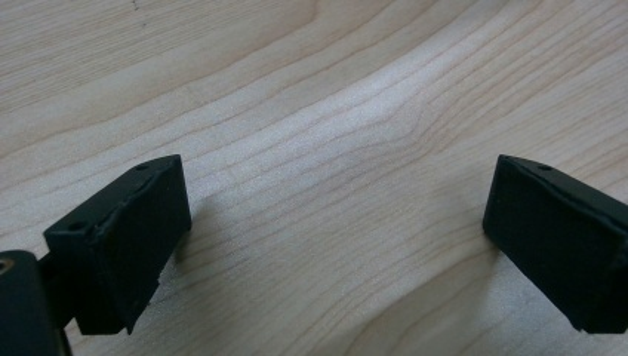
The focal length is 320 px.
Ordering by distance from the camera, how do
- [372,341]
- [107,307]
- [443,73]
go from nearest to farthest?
[107,307] → [372,341] → [443,73]

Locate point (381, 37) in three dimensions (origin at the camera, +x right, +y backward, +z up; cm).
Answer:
(2.7, -12.8, 5.6)

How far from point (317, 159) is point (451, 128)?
0.159 feet

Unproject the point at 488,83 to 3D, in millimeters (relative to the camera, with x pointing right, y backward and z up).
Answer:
(65, -120, 35)

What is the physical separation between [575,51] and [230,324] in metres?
0.160

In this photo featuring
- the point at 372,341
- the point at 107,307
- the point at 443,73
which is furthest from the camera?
the point at 443,73

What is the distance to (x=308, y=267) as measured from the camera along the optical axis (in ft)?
0.309

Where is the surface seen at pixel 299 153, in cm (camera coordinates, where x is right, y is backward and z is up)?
(-0.5, -10.8, 0.8)

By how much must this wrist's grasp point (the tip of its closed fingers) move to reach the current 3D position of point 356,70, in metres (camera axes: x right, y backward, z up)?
(0.006, -0.010, 0.043)

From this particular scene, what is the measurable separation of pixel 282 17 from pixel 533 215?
11.3 centimetres

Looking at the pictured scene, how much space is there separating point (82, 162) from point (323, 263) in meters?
0.086

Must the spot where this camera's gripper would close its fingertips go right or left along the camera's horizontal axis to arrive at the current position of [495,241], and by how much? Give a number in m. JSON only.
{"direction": "right", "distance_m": 0.042}

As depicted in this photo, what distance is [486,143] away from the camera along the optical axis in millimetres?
111

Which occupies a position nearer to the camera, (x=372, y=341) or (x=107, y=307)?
(x=107, y=307)

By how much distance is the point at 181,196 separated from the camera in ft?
0.272

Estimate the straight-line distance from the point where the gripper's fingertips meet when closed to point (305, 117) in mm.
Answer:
27

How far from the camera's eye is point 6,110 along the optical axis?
0.370ft

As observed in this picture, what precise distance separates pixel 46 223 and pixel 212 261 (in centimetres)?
5.4

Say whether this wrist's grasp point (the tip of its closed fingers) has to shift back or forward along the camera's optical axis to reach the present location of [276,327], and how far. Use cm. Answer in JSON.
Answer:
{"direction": "back", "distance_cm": 2.3}

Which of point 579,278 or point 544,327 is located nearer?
point 579,278

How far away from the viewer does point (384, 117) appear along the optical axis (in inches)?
4.48

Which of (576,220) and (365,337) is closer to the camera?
(576,220)

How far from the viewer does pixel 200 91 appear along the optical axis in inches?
4.60

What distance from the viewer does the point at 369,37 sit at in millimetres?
127

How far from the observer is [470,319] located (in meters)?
0.089

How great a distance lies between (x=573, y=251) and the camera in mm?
64
